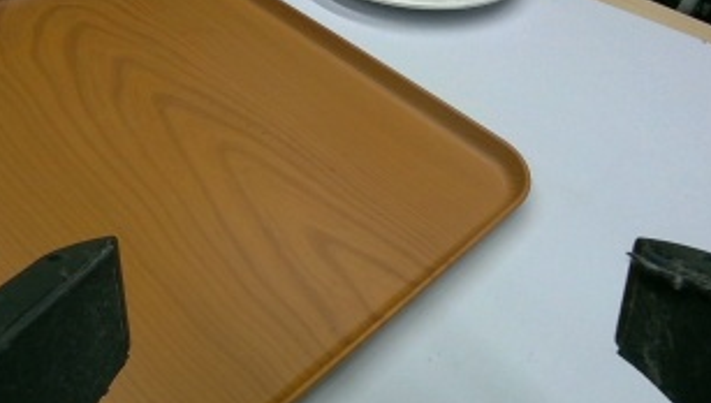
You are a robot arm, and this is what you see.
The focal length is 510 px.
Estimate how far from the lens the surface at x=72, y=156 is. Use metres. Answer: It's about 0.269 metres away.
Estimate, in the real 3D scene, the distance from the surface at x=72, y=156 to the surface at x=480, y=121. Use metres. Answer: Best guess: 0.243 metres.
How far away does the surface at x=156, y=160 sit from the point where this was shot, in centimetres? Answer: Estimated at 27.2 centimetres.
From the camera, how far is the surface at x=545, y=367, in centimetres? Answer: Maybe 21.7 centimetres.
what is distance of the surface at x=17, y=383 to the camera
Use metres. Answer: Approximately 0.058 metres.
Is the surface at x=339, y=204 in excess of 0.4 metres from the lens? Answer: No
